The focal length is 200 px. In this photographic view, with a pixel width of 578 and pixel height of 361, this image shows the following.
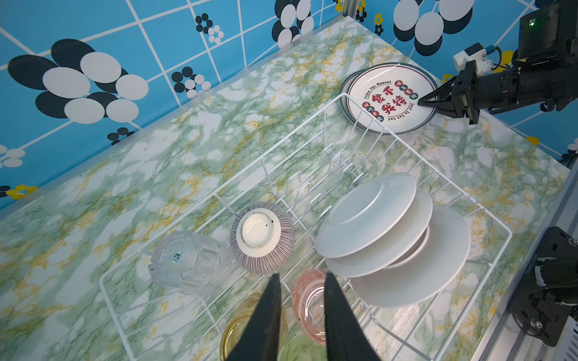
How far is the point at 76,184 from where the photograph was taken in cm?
41.1

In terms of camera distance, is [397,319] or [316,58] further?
[316,58]

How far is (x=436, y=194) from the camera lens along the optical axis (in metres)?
0.429

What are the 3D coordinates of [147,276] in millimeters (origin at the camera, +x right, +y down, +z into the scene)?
(-269, 177, 350)

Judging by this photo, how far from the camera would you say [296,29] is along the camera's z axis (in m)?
0.626

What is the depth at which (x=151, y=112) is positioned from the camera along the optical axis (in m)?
0.487

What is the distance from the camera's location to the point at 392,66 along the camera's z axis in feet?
1.776

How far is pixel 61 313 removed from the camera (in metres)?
0.326

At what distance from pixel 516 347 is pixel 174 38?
32.10 inches

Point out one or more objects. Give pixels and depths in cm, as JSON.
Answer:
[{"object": "printed plate", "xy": [390, 100], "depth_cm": 50.7}, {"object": "bowl", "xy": [262, 241], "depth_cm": 29.9}]

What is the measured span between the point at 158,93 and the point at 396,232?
0.556 metres

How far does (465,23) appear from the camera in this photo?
50.7cm

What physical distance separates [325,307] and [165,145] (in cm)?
50.0

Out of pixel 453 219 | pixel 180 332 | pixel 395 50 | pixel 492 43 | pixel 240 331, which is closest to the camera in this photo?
pixel 240 331

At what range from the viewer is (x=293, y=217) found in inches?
15.81

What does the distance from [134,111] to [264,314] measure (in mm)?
565

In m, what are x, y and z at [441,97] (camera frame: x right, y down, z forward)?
(0.293, -0.138, 0.426)

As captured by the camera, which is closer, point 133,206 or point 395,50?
point 133,206
